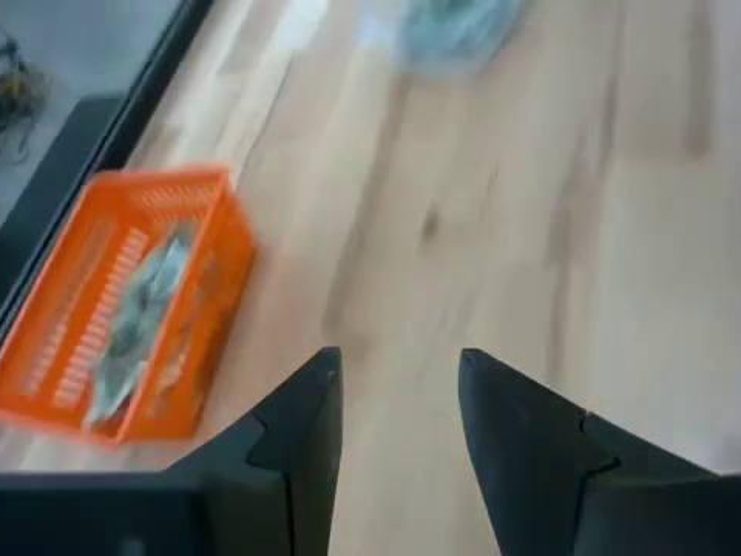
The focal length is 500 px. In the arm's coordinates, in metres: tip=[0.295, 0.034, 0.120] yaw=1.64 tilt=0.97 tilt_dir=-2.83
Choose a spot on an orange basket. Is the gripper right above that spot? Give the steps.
Orange basket: pixel (34, 394)
Going straight down, the gripper lands at: (480, 479)
Offset right in the picture ≈ -0.238 m
Offset up in the picture ≈ 0.056 m
Picture right, in the arm's axes = (cos(yaw), sin(yaw)) = (cos(1.64), sin(1.64)) = (-0.069, 0.998)
Picture up, in the arm's axes = (-sin(yaw), cos(yaw)) = (-0.998, -0.069)
Move = offset right * picture right + offset up * picture up = -0.238 * (-0.069, 0.998) + 0.056 * (-0.998, -0.069) = (-0.039, -0.241) m
Target = tip + move = (0.295, 0.034) + (-0.039, -0.241) = (0.256, -0.207) m
Length of the move = sqrt((-0.039)^2 + (-0.241)^2) = 0.244 m
Lined up (within 0.02 m)? 0.244 >= 0.02, so no
